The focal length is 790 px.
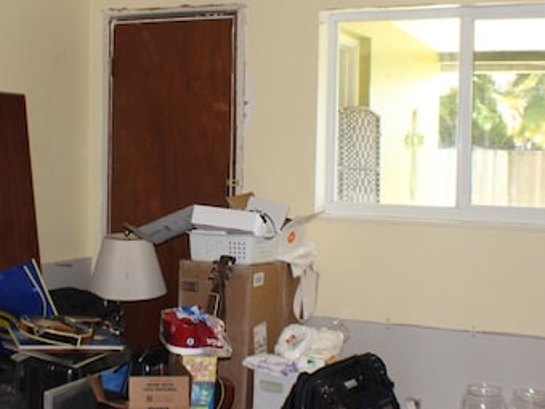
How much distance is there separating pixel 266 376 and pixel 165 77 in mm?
1683

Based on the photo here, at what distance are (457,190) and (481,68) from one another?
59 cm

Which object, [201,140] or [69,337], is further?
[201,140]

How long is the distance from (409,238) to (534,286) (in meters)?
0.59

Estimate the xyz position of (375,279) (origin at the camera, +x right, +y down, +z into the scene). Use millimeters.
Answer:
(497, 363, 3860)

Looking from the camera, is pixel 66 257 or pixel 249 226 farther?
pixel 66 257

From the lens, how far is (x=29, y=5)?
3.93m

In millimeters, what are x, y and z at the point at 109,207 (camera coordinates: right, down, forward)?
(-891, 17, 4312)

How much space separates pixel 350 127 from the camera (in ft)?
13.3

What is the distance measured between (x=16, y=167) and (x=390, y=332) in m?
1.98

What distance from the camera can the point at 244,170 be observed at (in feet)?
13.3

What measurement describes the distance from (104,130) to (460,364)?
2205mm

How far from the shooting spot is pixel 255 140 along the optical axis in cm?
403

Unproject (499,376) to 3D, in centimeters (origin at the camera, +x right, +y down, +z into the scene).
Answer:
(103, 78, 367)

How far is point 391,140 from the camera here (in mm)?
3977

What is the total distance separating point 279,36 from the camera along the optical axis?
3.98m

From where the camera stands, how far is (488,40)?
3804 millimetres

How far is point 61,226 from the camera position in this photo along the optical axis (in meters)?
4.19

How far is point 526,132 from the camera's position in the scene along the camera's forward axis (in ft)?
12.4

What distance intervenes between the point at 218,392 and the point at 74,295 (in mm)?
1070

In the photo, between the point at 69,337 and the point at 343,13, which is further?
the point at 343,13
